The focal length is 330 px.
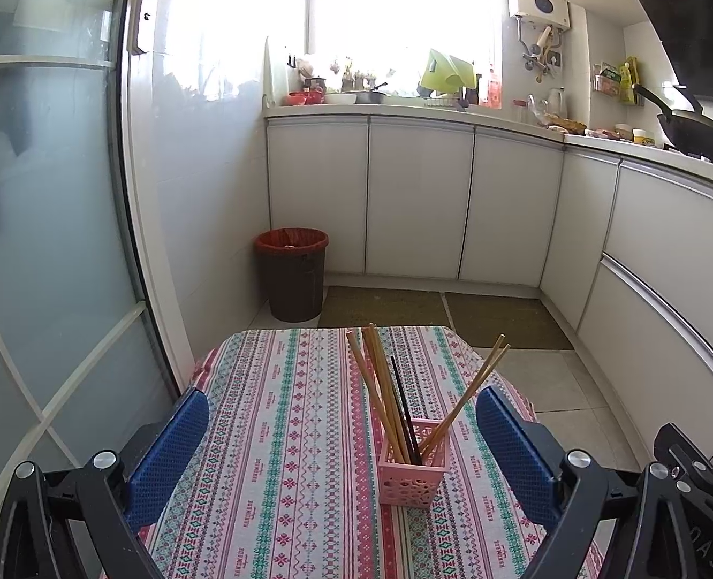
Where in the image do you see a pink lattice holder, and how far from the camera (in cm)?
(414, 472), 31.7 cm

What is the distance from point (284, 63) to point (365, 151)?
62.2 cm

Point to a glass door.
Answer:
(34, 218)

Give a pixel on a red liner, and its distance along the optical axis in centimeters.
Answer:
(293,237), 129.7 centimeters

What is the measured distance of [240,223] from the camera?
3.419ft

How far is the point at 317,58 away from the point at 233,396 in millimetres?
1758

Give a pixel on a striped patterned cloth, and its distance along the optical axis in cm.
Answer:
(280, 432), 47.1 cm

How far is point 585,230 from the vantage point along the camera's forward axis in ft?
3.236

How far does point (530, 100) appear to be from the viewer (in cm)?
130.8

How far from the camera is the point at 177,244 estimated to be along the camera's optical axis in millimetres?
685

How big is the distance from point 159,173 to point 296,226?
0.797m

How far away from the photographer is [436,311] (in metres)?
1.337

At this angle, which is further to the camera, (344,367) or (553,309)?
(553,309)

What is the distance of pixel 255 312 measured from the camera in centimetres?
124.9

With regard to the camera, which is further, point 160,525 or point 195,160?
point 195,160

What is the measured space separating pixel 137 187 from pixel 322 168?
931mm

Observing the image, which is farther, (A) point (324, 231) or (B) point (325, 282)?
(B) point (325, 282)

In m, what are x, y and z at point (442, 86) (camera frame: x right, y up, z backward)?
(0.414, 0.961, -1.319)

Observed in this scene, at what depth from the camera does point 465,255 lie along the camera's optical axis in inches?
53.24

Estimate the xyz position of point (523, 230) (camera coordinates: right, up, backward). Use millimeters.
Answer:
(713, 255, -1268)

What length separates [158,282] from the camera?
466 mm
